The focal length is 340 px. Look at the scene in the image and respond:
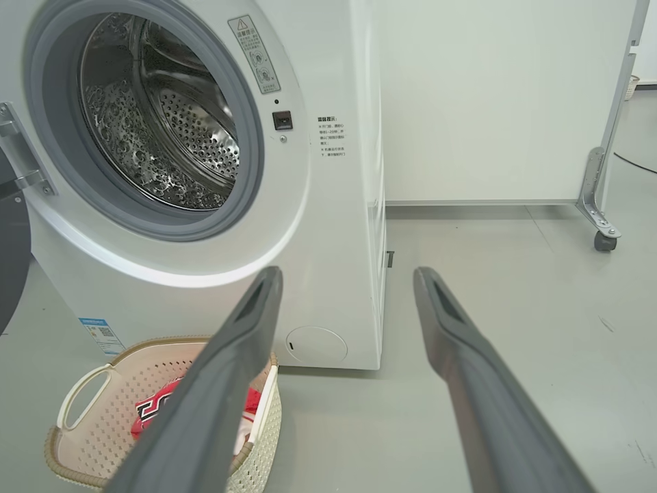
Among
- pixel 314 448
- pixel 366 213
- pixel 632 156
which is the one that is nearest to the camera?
pixel 366 213

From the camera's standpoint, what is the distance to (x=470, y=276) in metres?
0.823

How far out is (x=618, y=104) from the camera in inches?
30.07

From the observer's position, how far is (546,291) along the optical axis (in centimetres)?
75.1

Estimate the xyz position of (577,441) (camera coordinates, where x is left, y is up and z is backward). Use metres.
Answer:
(-0.365, -0.286, -0.477)

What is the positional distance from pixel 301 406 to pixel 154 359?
25.6 cm

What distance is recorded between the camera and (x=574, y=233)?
3.025 feet

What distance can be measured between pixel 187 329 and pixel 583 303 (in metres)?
0.802

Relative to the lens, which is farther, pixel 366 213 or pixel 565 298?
pixel 565 298

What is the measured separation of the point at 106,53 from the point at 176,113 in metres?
0.201

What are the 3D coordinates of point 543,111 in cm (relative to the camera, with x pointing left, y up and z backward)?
(-53.1, 33.2, -81.1)

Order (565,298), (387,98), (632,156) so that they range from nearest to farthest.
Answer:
(565,298) < (387,98) < (632,156)

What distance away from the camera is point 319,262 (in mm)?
466

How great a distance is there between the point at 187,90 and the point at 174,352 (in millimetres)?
544

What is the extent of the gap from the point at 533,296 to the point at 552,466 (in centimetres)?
81.3

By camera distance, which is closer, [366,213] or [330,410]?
[366,213]

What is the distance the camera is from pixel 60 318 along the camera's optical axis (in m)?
0.873

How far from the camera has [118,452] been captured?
50.2 cm

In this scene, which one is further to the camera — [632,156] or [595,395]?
[632,156]

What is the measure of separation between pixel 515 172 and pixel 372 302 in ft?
2.233

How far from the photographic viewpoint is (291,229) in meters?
0.452

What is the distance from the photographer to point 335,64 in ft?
1.072

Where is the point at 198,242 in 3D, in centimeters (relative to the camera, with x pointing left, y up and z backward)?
(19.4, 0.7, -50.4)
